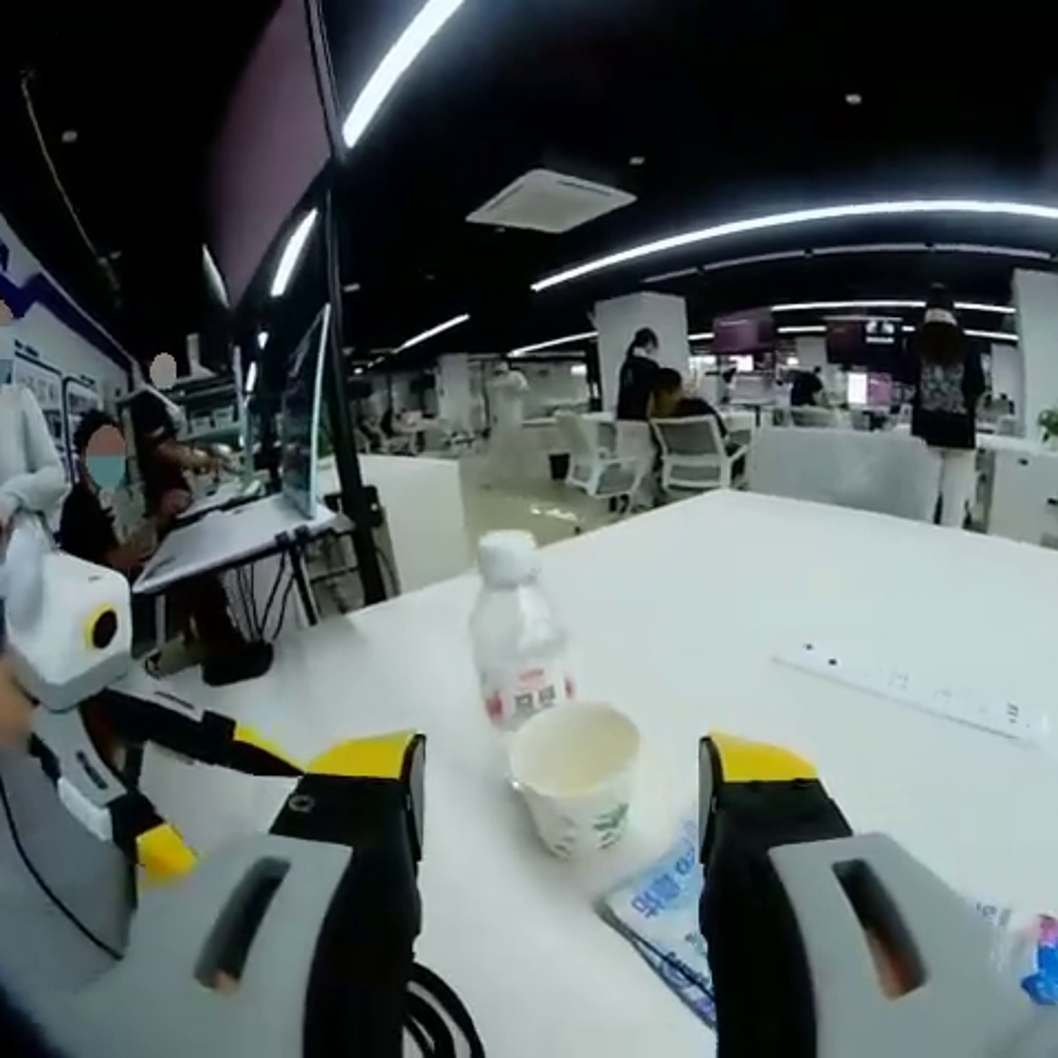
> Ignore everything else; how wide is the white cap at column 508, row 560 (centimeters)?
~3.2 cm
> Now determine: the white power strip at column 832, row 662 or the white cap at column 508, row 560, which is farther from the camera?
the white power strip
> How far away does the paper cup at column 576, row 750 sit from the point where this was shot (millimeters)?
~232 mm
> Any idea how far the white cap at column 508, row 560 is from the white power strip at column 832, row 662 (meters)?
~0.336 m
